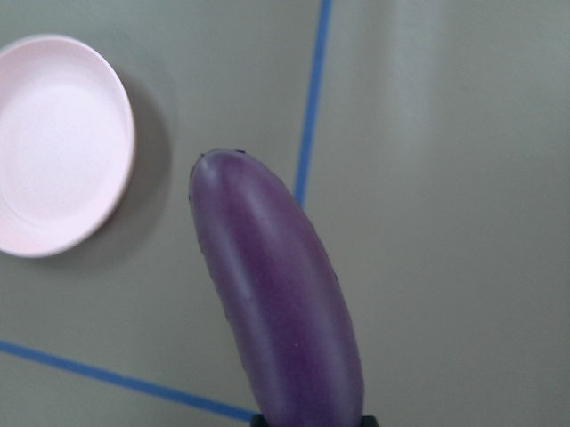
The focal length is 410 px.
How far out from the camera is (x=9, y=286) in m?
0.41

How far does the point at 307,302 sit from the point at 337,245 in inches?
8.91

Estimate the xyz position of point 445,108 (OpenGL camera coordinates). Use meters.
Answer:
(0.129, 0.085, -0.332)

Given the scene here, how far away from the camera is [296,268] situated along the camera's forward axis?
119mm

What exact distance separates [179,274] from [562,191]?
0.32m

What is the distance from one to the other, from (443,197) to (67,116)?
356 millimetres

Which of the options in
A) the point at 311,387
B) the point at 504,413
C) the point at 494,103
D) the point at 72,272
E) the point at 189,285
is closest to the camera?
the point at 311,387

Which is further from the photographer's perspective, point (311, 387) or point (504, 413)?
point (504, 413)

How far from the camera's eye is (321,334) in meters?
0.12

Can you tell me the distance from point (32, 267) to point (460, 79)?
426mm

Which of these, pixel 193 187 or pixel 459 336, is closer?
pixel 193 187

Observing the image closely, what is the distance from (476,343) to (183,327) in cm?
24.1

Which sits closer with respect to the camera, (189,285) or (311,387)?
(311,387)

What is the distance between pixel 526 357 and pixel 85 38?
48.4 centimetres

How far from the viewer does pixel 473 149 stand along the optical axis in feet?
1.06

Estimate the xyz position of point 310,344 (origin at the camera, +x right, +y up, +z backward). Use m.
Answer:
(0.007, -0.036, -0.116)

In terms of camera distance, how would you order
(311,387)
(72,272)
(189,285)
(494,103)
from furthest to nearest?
(72,272)
(189,285)
(494,103)
(311,387)

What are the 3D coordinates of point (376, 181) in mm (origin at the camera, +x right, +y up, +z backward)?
(75, 28, -339)

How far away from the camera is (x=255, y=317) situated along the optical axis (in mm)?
119

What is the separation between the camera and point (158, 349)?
368 mm

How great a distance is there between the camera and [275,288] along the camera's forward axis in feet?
0.38

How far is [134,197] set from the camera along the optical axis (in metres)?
0.38

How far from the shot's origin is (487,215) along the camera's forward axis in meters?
0.32
